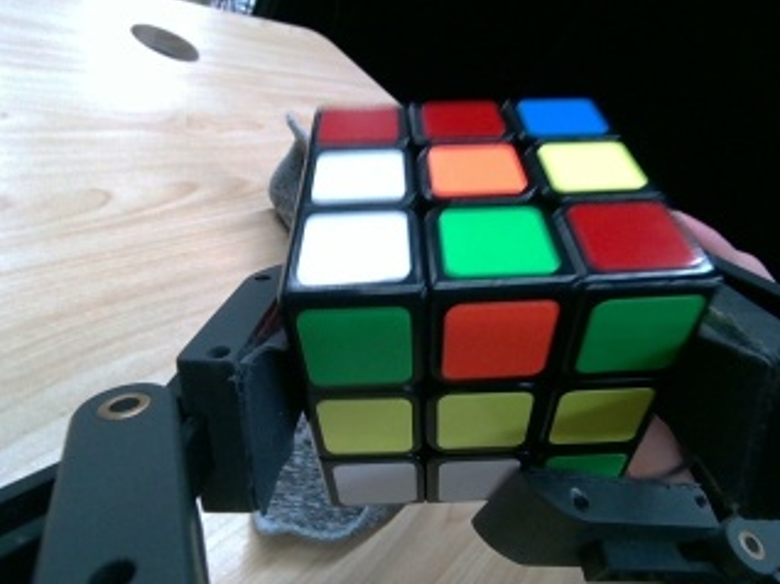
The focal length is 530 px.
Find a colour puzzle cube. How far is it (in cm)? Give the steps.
Location: (499, 280)
Endpoints: (280, 308), (714, 289)
Size in pixels = √((714 - 280)² + (308 - 289)²) = 434 px
True size ≈ 5.6 cm
Depth = focal length × true size / size in pixels = 530 × 5.6 / 434 = 6.8 cm
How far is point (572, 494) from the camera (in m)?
0.095
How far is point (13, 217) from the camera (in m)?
0.221
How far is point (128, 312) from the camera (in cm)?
21.8
